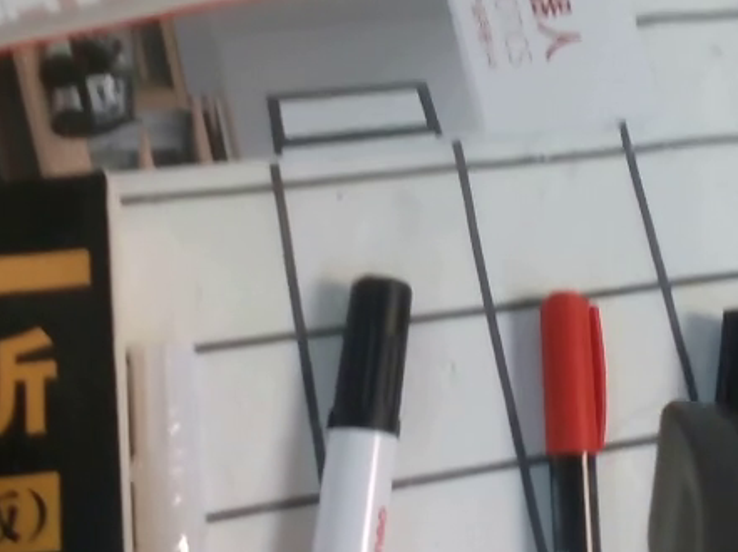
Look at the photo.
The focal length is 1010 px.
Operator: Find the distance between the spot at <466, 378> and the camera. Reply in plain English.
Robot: It's roughly 24.7 cm from the lens.
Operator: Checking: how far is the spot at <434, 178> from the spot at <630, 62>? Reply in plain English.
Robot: I get 6.8 cm.
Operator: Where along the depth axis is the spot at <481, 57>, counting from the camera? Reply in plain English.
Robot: Estimated at 27.3 cm.
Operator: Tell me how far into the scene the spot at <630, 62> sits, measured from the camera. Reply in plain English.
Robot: 28.0 cm from the camera.
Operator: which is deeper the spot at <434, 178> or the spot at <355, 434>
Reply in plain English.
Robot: The spot at <434, 178> sits farther back.
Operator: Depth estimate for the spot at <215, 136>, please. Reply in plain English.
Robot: Close to 25.6 cm.
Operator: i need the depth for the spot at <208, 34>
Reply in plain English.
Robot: I'd estimate 26.5 cm.
